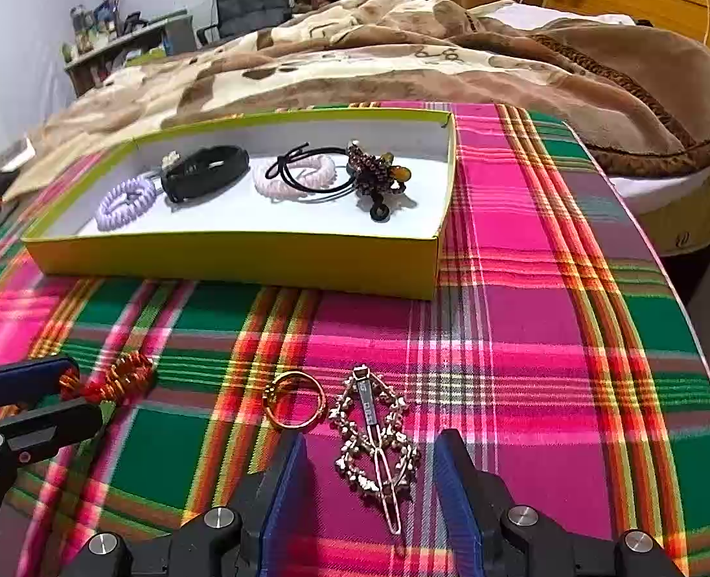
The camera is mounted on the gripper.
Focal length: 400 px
From the viewpoint of this photo, the spot at (524, 237) is 196 mm away.
The z-distance from the camera to the spot at (124, 38) is 1726 mm.
Between the spot at (383, 494) and the spot at (386, 26), the one closer to the camera is the spot at (383, 494).
